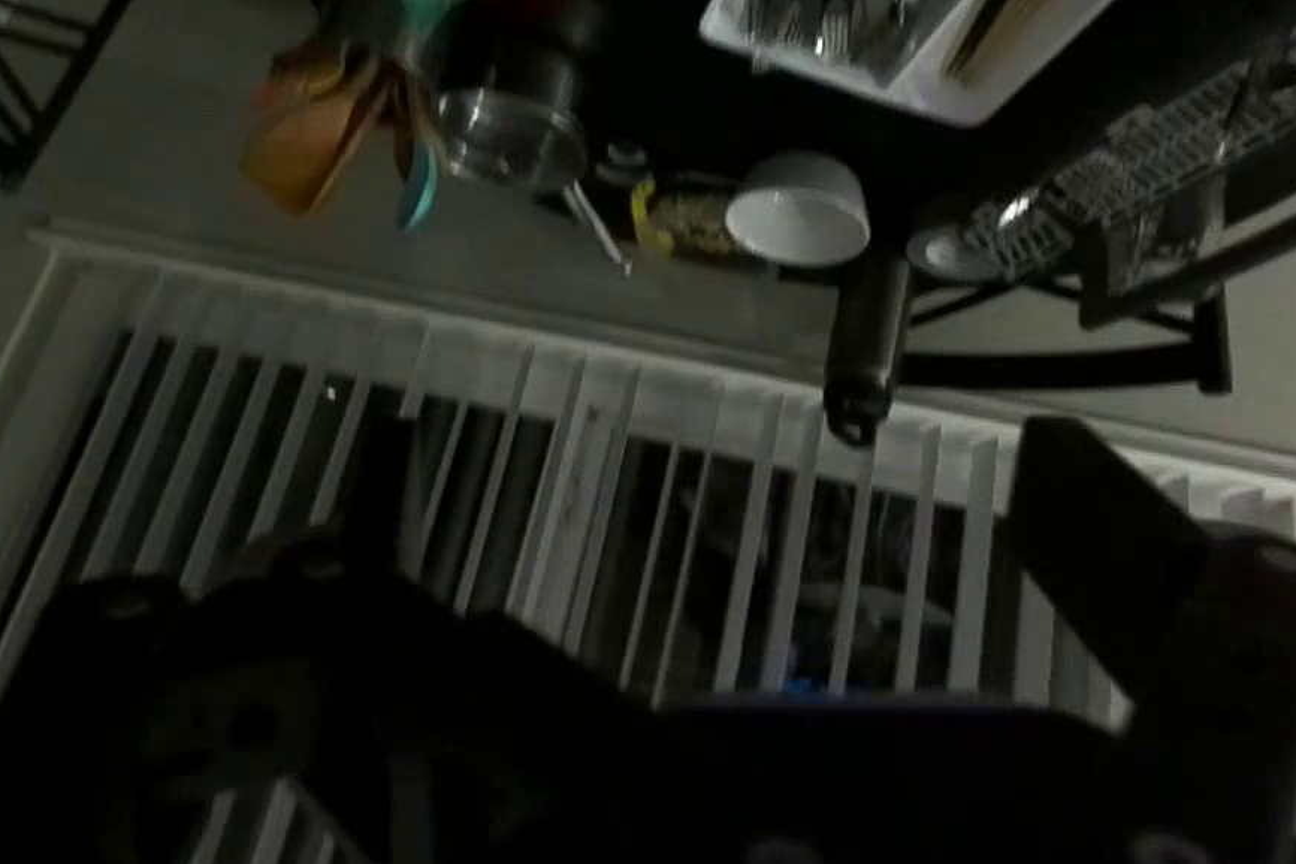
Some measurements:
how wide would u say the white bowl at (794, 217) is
Maybe 13.6 cm.
